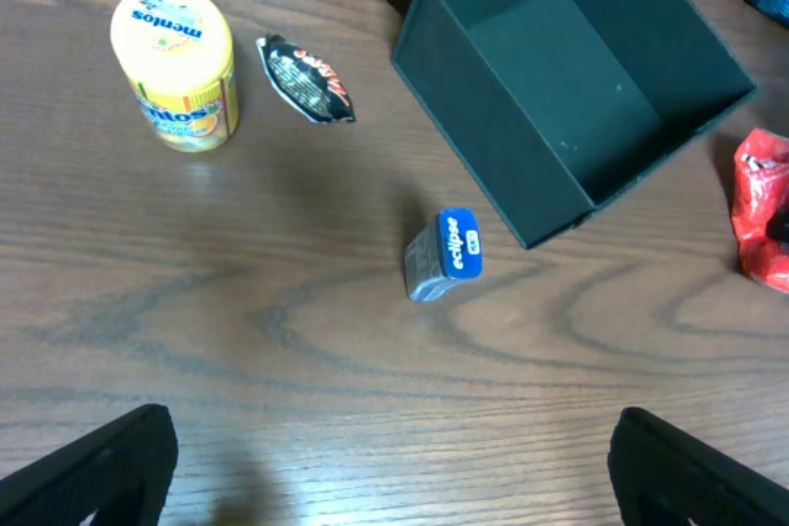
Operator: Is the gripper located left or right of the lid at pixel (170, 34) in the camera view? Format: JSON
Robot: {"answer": "right"}
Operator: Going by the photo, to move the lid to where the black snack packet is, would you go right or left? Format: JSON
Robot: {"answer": "right"}
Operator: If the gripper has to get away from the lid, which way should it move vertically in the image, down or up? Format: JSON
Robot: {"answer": "down"}
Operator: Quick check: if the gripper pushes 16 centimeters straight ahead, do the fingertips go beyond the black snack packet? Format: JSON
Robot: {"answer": false}
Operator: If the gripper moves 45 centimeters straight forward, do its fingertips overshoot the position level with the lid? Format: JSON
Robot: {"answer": true}
